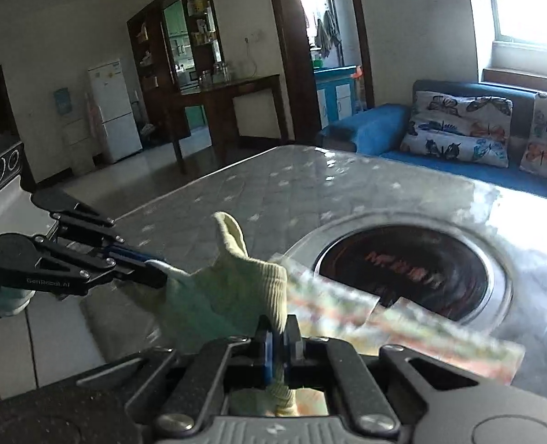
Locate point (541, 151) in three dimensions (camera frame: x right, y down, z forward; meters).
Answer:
(1.362, -0.382, 1.310)

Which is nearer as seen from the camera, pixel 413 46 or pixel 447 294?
pixel 447 294

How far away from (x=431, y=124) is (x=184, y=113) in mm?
3517

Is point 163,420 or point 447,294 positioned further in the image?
point 447,294

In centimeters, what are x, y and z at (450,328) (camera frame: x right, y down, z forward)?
(18.6, 11.0, 30.9)

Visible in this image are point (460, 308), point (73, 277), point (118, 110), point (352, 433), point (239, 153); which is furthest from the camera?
point (118, 110)

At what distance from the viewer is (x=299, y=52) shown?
2771 mm

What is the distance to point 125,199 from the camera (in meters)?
3.027

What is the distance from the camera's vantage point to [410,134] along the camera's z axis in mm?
1753

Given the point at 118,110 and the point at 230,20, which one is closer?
the point at 230,20

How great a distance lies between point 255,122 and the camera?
3.301 metres

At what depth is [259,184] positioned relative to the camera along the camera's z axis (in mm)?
760

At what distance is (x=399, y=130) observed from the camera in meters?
1.834

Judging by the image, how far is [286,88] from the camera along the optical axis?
2875 millimetres

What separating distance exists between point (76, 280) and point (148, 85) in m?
5.198

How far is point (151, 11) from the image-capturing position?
155.29 inches

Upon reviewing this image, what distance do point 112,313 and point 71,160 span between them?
4.835 meters

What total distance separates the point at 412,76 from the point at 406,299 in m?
2.068

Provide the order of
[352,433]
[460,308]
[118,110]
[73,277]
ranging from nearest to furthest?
[352,433]
[73,277]
[460,308]
[118,110]

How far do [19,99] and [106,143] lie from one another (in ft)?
5.202

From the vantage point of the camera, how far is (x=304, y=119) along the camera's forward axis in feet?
9.947

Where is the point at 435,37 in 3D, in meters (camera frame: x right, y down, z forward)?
(1.005, -1.174, 1.734)

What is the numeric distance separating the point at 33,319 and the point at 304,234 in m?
0.472
